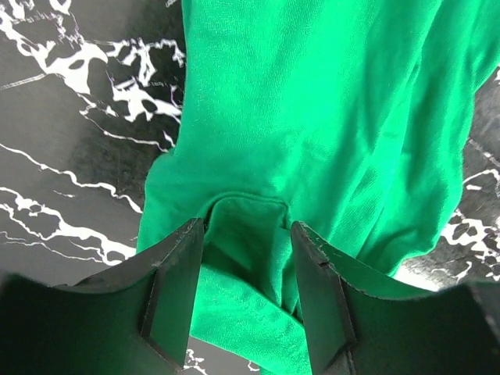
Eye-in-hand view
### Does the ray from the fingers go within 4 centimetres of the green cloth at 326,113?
Nope

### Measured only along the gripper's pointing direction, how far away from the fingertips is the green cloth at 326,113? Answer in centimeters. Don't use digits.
Five centimetres

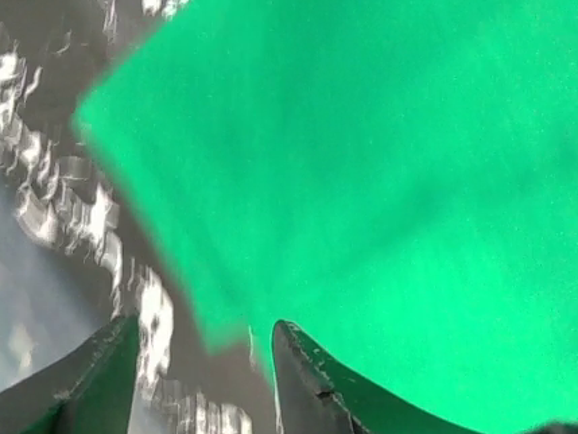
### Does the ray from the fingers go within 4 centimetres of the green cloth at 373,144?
Nope

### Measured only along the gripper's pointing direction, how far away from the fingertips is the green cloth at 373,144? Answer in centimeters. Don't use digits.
Six centimetres

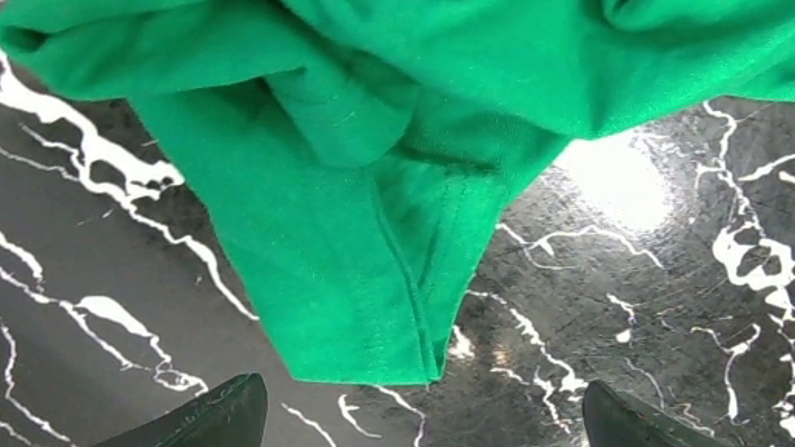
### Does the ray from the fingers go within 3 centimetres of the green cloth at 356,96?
Nope

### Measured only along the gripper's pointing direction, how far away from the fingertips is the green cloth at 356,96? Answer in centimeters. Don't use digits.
Five centimetres

